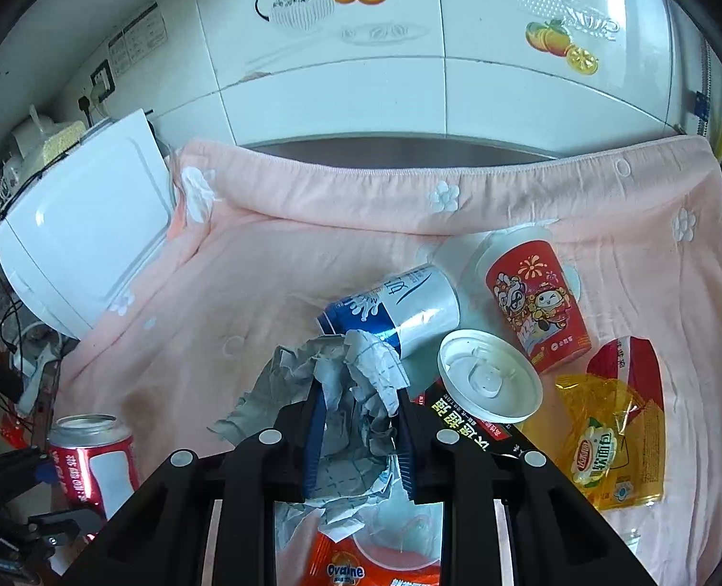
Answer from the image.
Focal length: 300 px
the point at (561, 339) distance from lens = 19 centimeters.
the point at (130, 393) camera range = 25 centimeters.
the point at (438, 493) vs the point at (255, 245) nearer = The point at (438, 493).
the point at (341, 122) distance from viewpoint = 36 centimeters.
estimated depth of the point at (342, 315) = 22 centimeters.
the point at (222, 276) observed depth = 36 centimeters.
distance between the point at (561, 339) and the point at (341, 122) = 37 centimeters.
